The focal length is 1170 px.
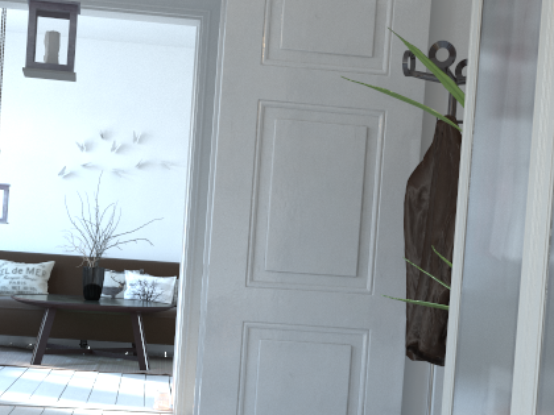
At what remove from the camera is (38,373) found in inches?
332

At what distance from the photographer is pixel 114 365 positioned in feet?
30.4

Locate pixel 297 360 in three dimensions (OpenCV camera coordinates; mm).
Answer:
(67, 499, 3791)

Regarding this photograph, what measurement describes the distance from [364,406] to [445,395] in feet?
5.19

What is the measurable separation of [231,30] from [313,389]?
119 cm

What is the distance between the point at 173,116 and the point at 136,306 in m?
2.43

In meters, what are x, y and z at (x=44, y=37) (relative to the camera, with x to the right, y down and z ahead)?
(-1.01, -0.74, 5.16)

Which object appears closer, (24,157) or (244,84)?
(244,84)

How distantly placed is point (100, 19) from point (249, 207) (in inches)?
251

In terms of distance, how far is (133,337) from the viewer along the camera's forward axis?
9788mm

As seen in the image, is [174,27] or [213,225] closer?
[213,225]

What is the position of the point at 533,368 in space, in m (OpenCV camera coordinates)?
(0.39, 0.25, 1.76)

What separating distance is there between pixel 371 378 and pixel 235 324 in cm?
48

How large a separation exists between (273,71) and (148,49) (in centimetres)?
721

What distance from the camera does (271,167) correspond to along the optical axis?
3.81 m

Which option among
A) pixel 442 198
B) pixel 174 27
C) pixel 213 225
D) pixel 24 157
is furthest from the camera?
pixel 24 157

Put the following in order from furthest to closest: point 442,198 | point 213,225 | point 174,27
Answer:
point 174,27, point 213,225, point 442,198

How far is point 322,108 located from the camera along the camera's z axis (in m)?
3.83

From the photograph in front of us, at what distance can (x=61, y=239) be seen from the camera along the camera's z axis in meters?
10.7

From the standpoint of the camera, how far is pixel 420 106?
2768 mm

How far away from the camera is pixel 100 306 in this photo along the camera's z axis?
8822 mm

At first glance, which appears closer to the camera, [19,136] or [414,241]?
[414,241]

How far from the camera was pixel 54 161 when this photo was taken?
35.2ft
